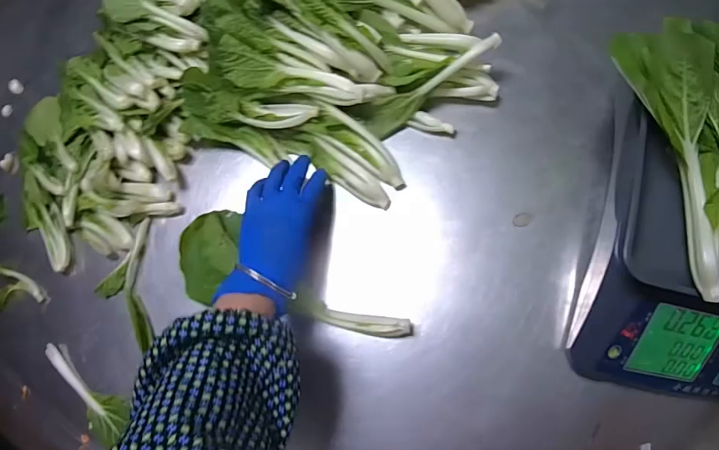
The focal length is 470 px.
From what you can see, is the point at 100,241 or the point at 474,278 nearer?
the point at 474,278

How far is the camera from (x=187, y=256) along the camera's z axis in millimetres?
521

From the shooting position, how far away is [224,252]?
501mm

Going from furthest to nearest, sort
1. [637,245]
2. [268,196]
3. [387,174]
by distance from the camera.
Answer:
[387,174] → [268,196] → [637,245]

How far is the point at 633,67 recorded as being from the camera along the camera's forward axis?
0.328m

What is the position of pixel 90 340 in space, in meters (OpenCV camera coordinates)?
(-0.367, 0.160, 0.544)

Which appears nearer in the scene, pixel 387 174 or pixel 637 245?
pixel 637 245

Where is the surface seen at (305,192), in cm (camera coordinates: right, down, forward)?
(-5.4, -3.3, 46.6)

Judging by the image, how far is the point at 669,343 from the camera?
0.370 m

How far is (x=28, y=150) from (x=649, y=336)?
0.837 m

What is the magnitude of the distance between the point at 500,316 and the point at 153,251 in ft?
1.378

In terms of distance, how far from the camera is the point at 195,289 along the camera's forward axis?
0.515 meters

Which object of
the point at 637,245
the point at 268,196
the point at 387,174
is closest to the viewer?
the point at 637,245

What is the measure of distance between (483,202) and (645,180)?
0.188 metres

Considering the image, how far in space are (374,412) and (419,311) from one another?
12.0 cm

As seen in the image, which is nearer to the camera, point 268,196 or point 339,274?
point 268,196

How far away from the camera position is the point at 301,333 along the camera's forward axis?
518 mm

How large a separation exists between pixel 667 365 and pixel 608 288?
0.387ft

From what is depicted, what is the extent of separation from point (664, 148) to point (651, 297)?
13.7 cm

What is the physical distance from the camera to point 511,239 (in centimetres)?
48.4

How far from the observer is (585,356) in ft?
1.344

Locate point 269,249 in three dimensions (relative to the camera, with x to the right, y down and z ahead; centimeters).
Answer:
(-8.6, 2.3, 44.2)

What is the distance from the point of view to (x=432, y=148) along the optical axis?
20.74 inches
